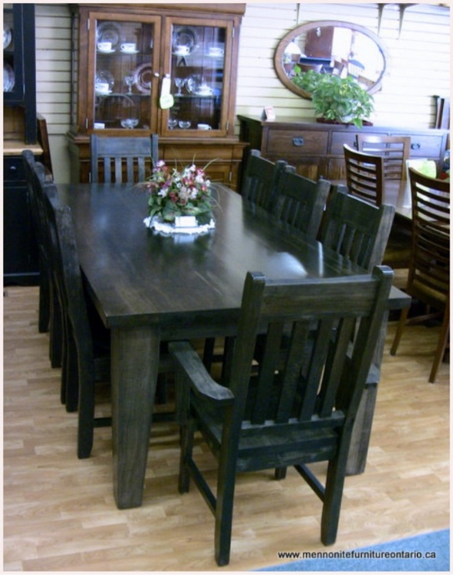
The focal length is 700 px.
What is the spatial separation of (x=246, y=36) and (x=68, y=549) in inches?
157

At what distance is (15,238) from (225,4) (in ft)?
6.53

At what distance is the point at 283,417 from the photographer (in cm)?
193

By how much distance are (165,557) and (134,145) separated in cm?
249

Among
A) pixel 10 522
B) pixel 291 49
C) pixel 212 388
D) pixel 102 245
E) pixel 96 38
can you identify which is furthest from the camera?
pixel 291 49

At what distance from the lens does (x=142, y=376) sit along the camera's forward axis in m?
2.15

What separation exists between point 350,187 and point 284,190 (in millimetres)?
1014

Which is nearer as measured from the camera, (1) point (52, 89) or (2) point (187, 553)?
(2) point (187, 553)

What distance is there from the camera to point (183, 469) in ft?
7.79

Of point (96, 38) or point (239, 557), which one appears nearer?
point (239, 557)

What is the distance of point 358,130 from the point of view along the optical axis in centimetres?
495

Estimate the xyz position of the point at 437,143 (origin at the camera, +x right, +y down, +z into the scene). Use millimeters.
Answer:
(1582, -1078, 5262)

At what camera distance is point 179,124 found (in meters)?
4.76

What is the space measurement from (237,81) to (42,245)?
251 cm

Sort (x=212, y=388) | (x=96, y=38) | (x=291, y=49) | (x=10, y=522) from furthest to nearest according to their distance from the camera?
(x=291, y=49)
(x=96, y=38)
(x=10, y=522)
(x=212, y=388)

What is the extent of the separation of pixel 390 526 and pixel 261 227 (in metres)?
1.35

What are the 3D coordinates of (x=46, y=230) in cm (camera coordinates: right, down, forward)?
(-71, -22, 276)

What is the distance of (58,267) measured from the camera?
2.50 m

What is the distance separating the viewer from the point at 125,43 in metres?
4.43

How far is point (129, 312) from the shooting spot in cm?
204

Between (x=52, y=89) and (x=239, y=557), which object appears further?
(x=52, y=89)

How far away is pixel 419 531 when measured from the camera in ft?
7.50

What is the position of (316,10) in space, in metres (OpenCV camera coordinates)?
(0.66, -2.02, 5.12)
